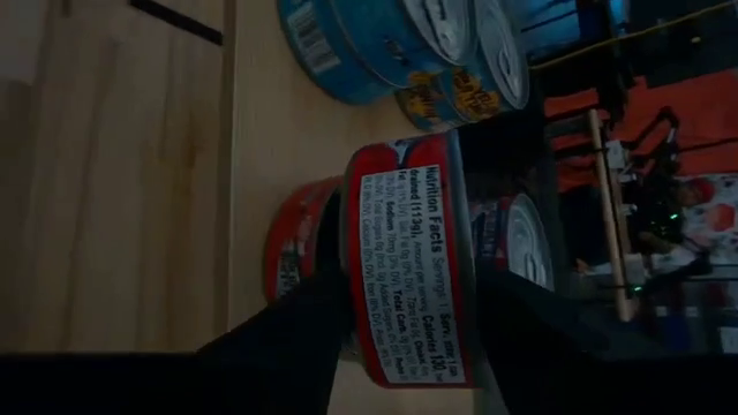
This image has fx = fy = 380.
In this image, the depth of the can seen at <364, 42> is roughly 16.4 cm.
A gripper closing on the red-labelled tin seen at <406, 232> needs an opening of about 3.0 cm.
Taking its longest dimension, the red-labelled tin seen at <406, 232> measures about 6.5 cm.
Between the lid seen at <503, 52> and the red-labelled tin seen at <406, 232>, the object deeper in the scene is the lid.
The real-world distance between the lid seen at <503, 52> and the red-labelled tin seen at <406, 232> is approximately 20.3 cm.
